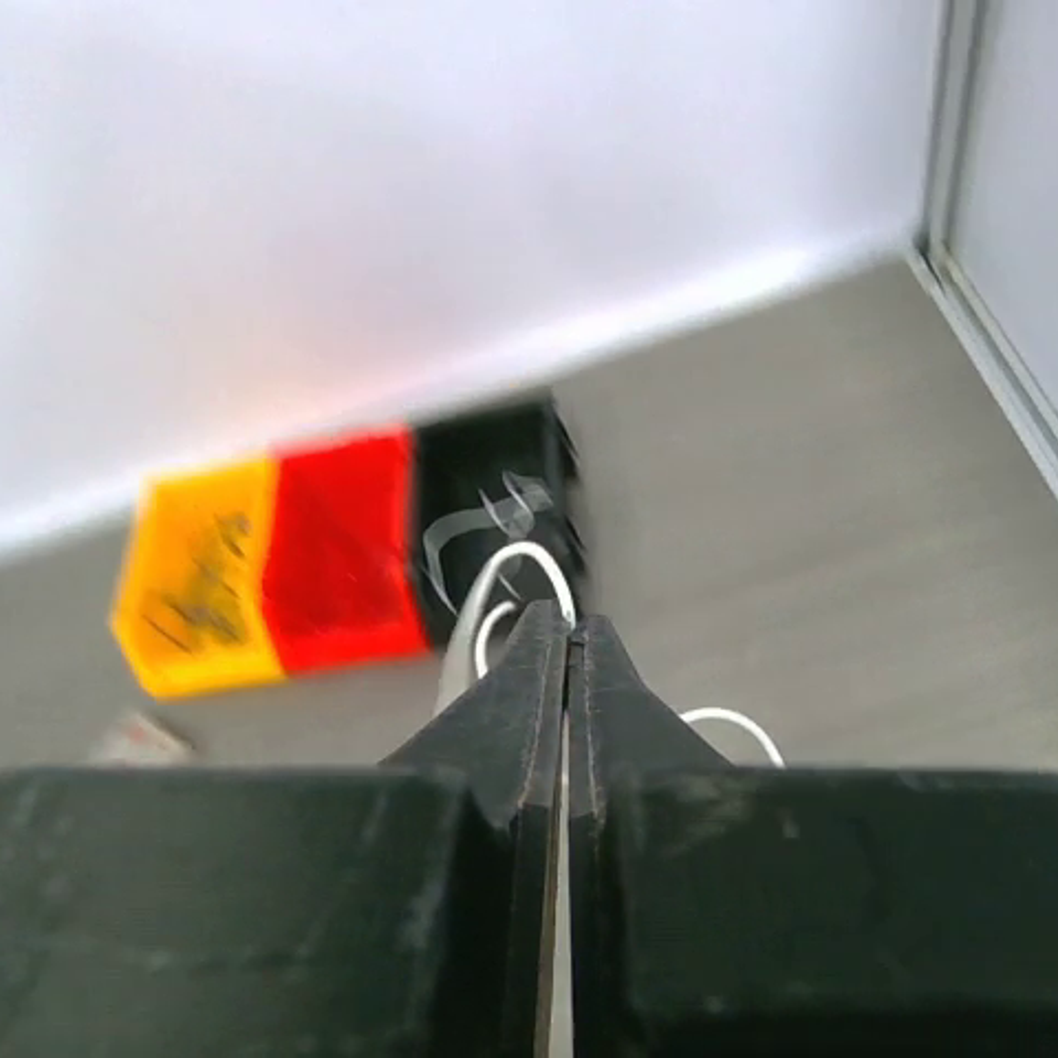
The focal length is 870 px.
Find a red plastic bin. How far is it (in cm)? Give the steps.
Location: (338, 585)
Edge pixels: (332, 449), (347, 664)
Apparent span = √((347 − 332)² + (664 − 449)²) = 216 px
Real span ≈ 18.0 cm
Depth = focal length × real span ÷ apparent span = 870 × 18.0 ÷ 216 = 72.5 cm
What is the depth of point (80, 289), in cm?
66.2
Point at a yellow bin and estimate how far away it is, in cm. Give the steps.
Location: (190, 629)
Edge pixels: (191, 474), (198, 690)
Apparent span = √((198 − 191)² + (690 − 474)²) = 216 px
Real span ≈ 18.1 cm
Depth = focal length × real span ÷ apparent span = 870 × 18.1 ÷ 216 = 72.9 cm
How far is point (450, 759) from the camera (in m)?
0.08
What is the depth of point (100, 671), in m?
0.75
